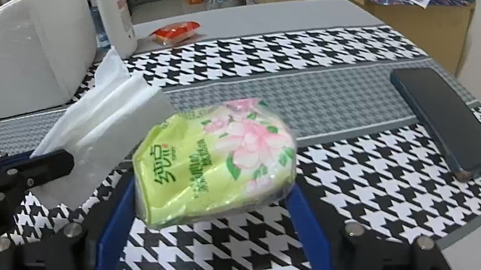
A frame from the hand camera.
(1) First claim: the green floral tissue pack is closer to the camera than the small red packet at column 174, row 33. Second claim: the small red packet at column 174, row 33 is closer to the camera than the green floral tissue pack. Which should be rejected, the first claim or the second claim?
Solution: The second claim
(2) Dragging both straight at the camera, does the green floral tissue pack reach it after the dark phone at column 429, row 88?
Solution: No
(3) If every pixel's y is replaced by the image height minus y, which side of the dark phone does the small red packet at column 174, row 33 land on, left or right?
Solution: Left
(4) If a person described the green floral tissue pack as being to the left of the dark phone here, did they get it right?
Solution: Yes
